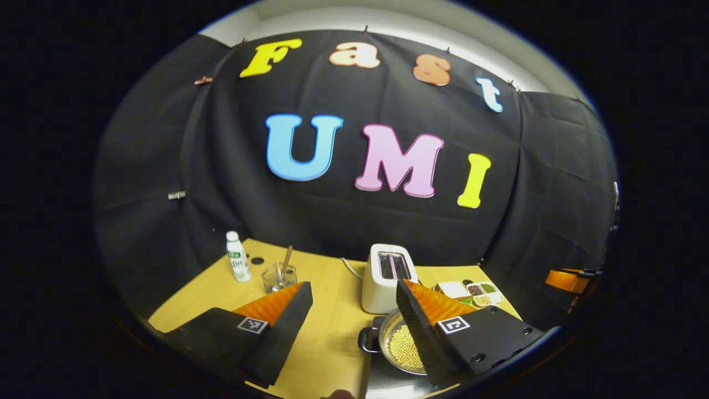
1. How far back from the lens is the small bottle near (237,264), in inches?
17.0 in
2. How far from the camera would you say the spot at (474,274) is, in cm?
61.6 cm
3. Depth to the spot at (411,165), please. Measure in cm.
71.4 cm
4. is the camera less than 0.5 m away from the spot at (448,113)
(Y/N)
N
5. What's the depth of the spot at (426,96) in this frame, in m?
0.630 m
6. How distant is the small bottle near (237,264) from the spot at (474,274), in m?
0.948 m
